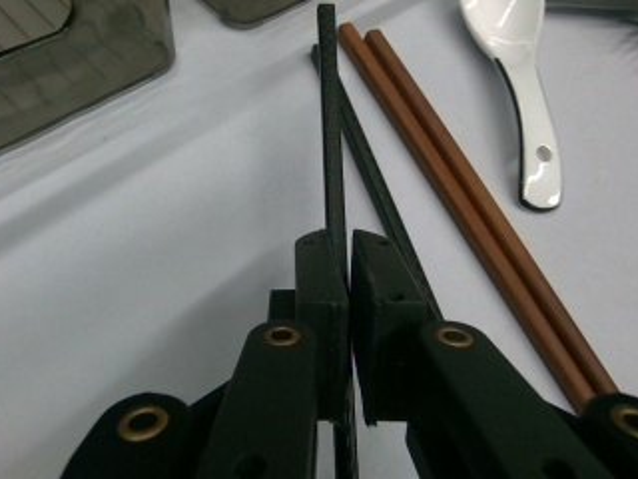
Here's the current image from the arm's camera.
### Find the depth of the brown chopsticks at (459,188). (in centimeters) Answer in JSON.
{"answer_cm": 15.6}

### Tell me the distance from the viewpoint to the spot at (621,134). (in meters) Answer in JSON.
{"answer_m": 0.195}

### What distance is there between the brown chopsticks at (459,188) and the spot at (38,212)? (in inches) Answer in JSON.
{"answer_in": 5.5}

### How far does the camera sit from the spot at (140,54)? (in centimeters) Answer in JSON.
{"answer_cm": 15.0}

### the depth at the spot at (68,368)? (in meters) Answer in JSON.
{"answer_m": 0.112}

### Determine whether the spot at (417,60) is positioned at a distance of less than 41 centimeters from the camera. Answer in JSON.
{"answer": true}

